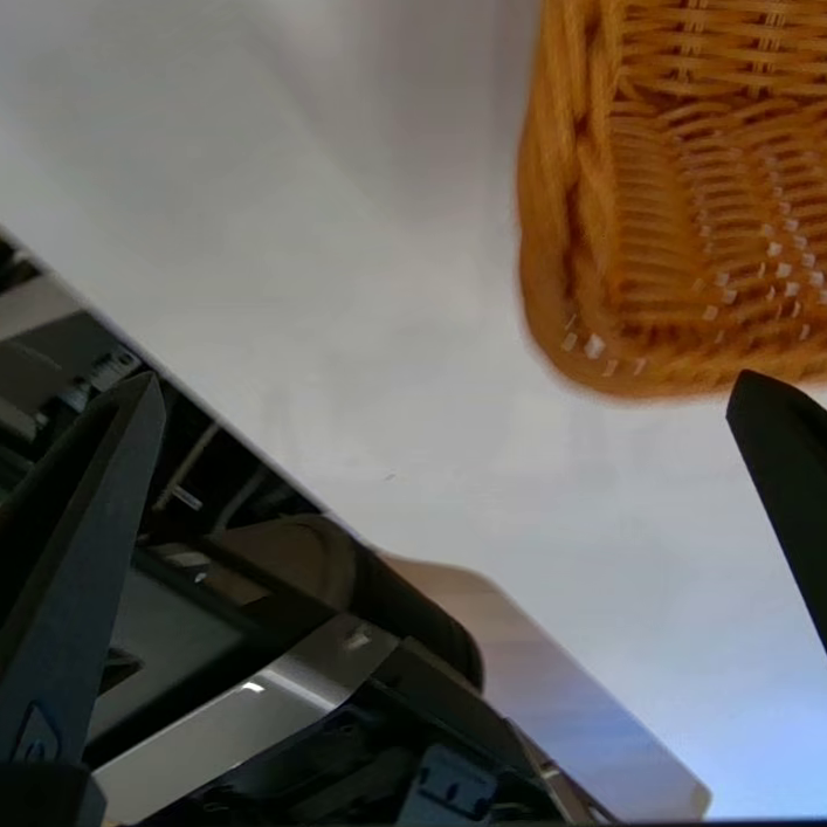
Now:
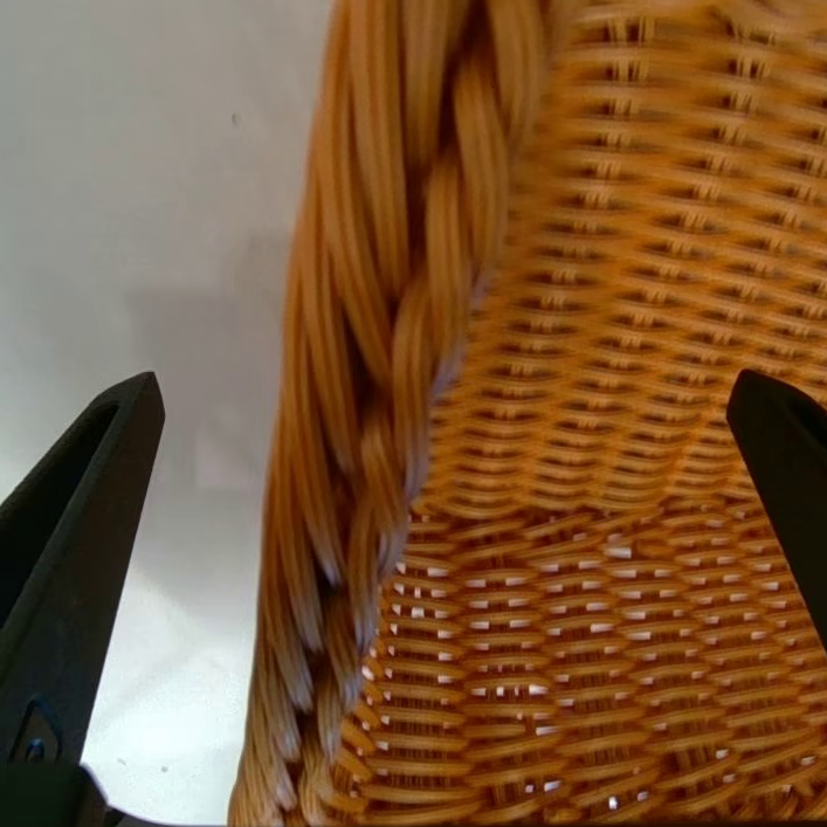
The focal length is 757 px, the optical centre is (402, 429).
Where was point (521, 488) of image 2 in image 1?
[723, 71]
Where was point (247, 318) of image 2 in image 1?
out of view
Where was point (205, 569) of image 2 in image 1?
[418, 213]
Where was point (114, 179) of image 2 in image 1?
out of view
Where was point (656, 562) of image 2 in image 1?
out of view
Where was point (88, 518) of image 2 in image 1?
on the gripper
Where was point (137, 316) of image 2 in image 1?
out of view
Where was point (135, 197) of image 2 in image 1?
out of view
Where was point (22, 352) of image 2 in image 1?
out of view
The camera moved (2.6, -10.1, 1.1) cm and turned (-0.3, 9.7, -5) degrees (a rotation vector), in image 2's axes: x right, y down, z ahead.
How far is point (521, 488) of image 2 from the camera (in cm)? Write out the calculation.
Same point in image 1: (723, 71)
Lens distortion: small
Corrected for the turn = (723, 71) rotated by (0.3, -9.7, 5) degrees = (609, 109)
Disparity in y = 109 - 488 = -379 px
Pixels from centre = 109 - 429 = -320 px
Depth = (focal length * move down - pixels from centre * move ahead) / disparity = (757 * (-10.1) - (-320) * 1.1) / (-379) = (-7645.7 - (-352)) / (-379) = -7293.7 / (-379) = 19.2 cm
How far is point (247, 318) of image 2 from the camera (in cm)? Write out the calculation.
Same point in image 1: out of view, so can't triangulate
Estimated depth: about 15.7 cm
